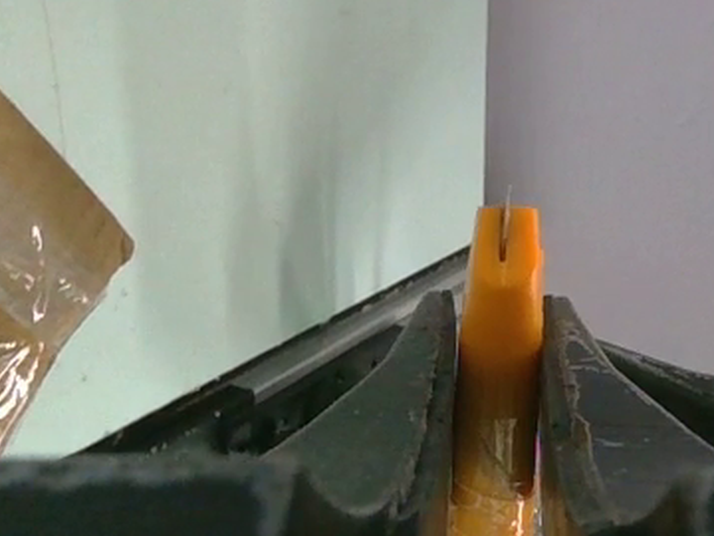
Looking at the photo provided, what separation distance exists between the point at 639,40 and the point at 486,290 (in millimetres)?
669

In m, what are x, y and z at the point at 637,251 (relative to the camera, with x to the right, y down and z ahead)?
(0.260, -0.015, 0.762)

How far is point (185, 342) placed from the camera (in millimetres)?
508

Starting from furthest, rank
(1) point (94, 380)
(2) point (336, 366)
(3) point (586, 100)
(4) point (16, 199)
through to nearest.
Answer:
(3) point (586, 100) → (2) point (336, 366) → (1) point (94, 380) → (4) point (16, 199)

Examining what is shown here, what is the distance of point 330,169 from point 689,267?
356 millimetres

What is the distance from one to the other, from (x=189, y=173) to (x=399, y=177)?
0.704 ft

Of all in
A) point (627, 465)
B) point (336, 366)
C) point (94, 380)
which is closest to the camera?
point (627, 465)

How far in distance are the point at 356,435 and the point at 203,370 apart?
0.446 meters

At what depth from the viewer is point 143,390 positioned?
48.9 cm

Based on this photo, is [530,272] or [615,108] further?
[615,108]

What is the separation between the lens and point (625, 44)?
0.713m

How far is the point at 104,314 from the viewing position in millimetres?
457

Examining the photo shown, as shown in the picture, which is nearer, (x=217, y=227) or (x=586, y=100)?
(x=217, y=227)

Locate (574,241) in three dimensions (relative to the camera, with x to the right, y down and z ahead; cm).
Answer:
(20.8, -2.5, 79.5)

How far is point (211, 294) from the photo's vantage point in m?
0.516

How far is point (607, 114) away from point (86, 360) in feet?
1.617

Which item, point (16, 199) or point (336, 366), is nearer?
point (16, 199)

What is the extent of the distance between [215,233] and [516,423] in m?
0.410

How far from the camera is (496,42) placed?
0.783 meters

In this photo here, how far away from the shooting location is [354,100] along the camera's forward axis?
594 millimetres

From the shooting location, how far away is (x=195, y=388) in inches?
20.57

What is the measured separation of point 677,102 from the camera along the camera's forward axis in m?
0.702

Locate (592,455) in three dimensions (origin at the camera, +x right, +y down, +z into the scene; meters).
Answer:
(0.022, 0.018, 0.078)
